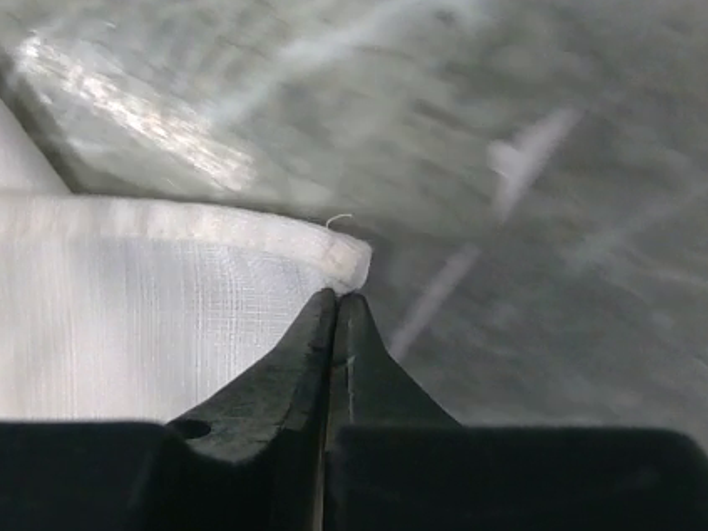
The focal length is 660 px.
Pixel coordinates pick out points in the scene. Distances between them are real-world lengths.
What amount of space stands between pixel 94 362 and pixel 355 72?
9.8 cm

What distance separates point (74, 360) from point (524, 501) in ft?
0.52

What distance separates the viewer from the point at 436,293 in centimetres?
15.9

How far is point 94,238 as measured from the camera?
155 mm

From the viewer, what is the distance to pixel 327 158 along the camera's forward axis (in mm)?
148

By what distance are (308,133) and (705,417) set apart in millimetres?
121

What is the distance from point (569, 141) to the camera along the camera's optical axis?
141 millimetres

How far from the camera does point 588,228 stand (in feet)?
0.49

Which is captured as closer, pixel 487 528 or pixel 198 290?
pixel 487 528

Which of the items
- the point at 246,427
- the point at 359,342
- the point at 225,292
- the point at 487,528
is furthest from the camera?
the point at 225,292

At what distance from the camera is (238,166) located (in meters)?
0.15

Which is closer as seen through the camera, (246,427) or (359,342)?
(246,427)

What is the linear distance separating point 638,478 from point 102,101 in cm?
14.3

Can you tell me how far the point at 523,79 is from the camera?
0.449 ft

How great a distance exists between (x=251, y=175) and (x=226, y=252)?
0.02m

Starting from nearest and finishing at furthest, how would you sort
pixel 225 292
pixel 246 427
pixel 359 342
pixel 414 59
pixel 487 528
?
pixel 487 528 < pixel 246 427 < pixel 359 342 < pixel 414 59 < pixel 225 292

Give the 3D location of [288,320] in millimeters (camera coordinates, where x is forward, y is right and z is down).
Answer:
(160, -16, 13)

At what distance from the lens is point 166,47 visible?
0.463 feet

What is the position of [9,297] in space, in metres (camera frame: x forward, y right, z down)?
(0.162, -0.084, 0.008)

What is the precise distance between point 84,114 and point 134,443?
133 mm

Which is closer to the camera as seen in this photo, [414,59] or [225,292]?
[414,59]

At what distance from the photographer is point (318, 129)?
0.14 meters

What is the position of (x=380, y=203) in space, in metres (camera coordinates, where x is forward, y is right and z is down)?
(0.151, 0.006, -0.014)
